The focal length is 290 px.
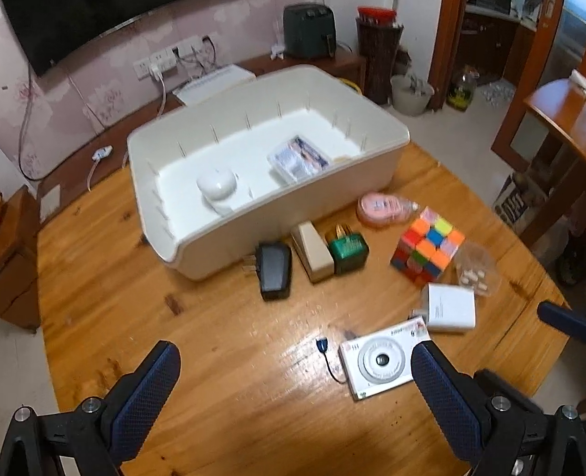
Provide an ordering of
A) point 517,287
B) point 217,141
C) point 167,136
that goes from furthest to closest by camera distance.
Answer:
point 217,141
point 167,136
point 517,287

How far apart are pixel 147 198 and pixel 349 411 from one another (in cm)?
32.0

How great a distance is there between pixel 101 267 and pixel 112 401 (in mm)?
339

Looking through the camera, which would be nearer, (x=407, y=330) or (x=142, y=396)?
(x=142, y=396)

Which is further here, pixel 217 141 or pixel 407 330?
pixel 217 141

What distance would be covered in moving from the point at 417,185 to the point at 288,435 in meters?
0.343

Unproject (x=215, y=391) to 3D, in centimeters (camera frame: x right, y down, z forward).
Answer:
(-7.6, 14.8, 24.2)

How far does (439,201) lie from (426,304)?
15.9cm

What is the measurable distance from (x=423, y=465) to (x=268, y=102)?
0.526 m

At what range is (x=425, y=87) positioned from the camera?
1.370 metres

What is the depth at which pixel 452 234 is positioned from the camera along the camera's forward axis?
0.842 ft

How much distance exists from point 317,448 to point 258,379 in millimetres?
89

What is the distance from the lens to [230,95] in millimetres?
386

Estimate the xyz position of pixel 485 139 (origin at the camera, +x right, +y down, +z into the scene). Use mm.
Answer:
(1170, -634, 1384)

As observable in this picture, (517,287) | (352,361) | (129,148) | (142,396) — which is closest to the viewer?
(142,396)

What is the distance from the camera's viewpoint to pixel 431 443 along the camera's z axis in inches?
7.68

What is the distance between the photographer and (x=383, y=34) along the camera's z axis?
1.105 metres

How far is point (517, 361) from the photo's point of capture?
0.731 ft

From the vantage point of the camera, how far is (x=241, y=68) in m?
1.220

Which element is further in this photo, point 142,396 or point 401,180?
point 401,180

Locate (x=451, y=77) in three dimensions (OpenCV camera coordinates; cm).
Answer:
(97.4, -102.5, 136.1)

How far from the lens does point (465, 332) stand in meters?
0.251

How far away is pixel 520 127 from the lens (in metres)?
1.090
